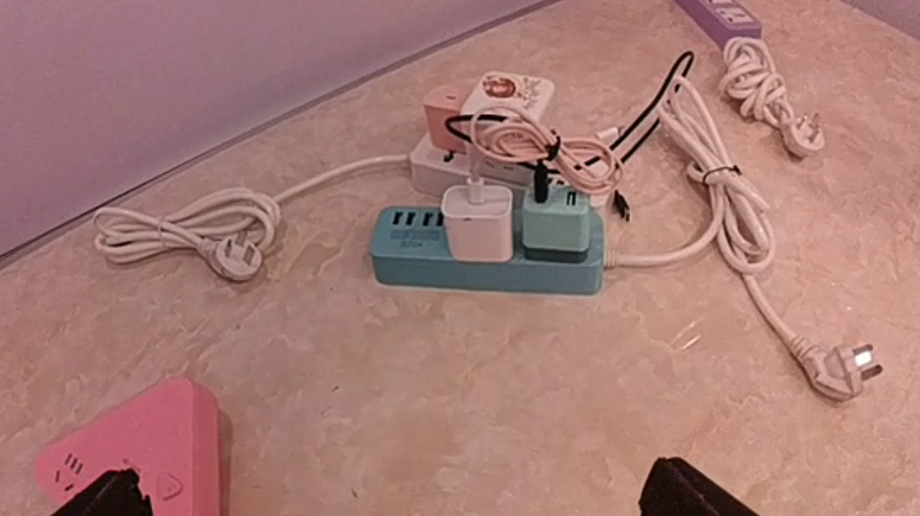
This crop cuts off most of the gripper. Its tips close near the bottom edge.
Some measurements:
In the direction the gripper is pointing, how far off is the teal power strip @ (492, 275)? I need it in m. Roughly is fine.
Still 0.27 meters.
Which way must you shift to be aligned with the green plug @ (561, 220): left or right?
Right, as far as I can tell.
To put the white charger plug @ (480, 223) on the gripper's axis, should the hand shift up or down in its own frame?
In gripper coordinates, pointing straight at the white charger plug @ (480, 223) requires the gripper to move down.
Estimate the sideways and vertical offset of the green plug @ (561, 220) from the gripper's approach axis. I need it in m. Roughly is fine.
The sideways and vertical offset from the gripper's axis to the green plug @ (561, 220) is 0.10 meters to the right and 0.07 meters down.
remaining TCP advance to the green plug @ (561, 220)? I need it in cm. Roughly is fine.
24 centimeters ahead.
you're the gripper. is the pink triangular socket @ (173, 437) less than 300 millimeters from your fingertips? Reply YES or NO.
YES
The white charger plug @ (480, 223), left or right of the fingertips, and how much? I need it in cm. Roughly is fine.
6 centimeters to the right, approximately.
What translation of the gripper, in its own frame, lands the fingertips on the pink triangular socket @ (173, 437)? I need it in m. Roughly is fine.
In the end effector's own frame, reaching the pink triangular socket @ (173, 437) takes a move of 0.12 meters to the left, 0.16 meters down and 0.16 meters forward.
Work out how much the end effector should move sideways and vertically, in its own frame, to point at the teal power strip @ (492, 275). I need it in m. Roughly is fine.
The sideways and vertical offset from the gripper's axis to the teal power strip @ (492, 275) is 0.07 meters to the right and 0.12 meters down.
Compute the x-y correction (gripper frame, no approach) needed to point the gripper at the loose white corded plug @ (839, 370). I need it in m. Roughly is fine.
The gripper should go 0.27 meters to the right and 0.12 meters down.
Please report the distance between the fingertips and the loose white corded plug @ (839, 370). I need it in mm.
Close to 325 millimeters.
